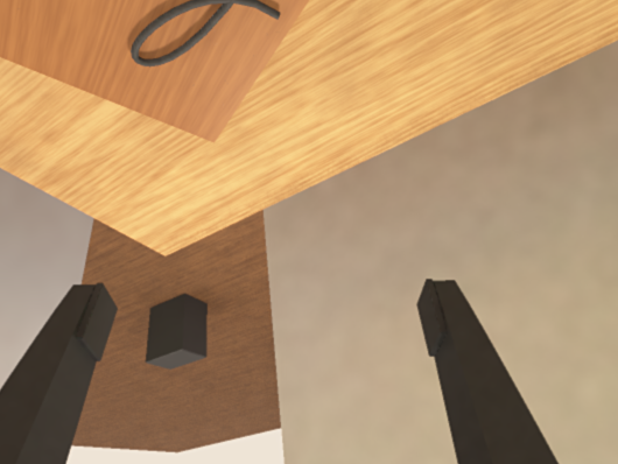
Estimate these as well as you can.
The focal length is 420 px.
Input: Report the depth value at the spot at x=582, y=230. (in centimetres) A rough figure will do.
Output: 58 centimetres
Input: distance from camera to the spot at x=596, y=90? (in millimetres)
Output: 663 millimetres
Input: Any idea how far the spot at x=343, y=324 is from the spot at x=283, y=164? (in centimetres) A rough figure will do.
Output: 34 centimetres
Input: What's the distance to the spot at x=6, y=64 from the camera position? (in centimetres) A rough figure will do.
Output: 32 centimetres
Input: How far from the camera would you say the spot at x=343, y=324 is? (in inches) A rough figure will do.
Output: 27 inches
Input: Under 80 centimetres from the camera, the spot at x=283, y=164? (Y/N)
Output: Y
